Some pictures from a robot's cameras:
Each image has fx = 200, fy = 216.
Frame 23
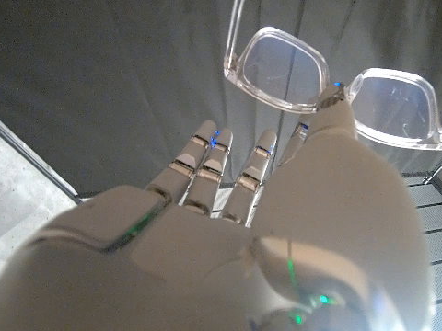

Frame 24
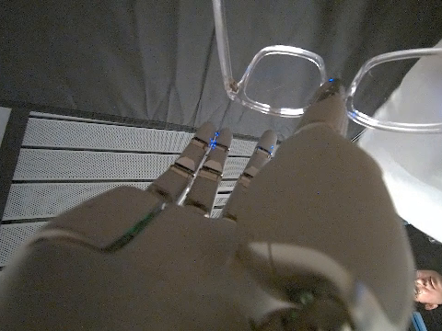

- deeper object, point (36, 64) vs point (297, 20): Point (36, 64)
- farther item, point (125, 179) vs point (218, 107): Point (125, 179)
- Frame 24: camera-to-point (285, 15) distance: 480 mm
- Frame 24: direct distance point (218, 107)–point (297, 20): 337 mm
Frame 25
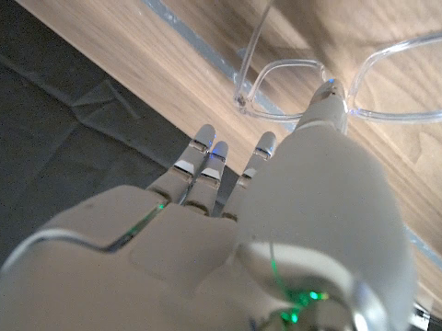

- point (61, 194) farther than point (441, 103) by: 282 mm
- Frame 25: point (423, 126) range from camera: 136 mm
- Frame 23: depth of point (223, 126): 629 mm
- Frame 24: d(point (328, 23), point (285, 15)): 122 mm
